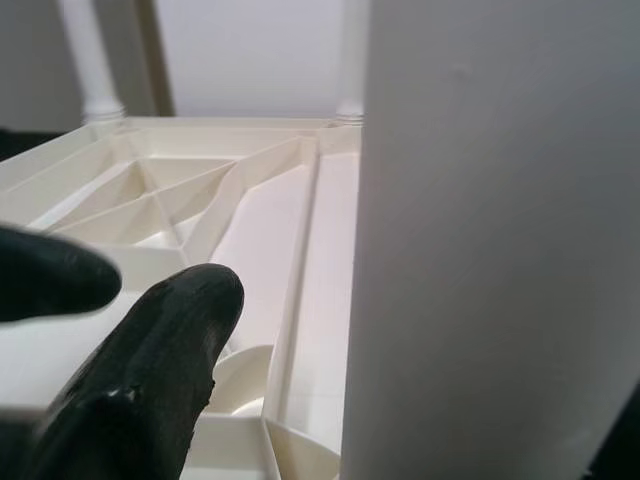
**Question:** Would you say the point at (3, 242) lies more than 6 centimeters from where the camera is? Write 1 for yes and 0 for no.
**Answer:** 1

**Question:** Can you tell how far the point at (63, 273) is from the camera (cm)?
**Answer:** about 10.2 centimeters

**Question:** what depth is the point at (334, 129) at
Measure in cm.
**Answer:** about 49.5 centimeters

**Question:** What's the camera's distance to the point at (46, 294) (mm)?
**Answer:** about 102 millimeters

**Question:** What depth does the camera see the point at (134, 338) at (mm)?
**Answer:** about 64 millimeters

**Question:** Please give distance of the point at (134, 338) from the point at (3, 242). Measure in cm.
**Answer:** about 6.0 centimeters

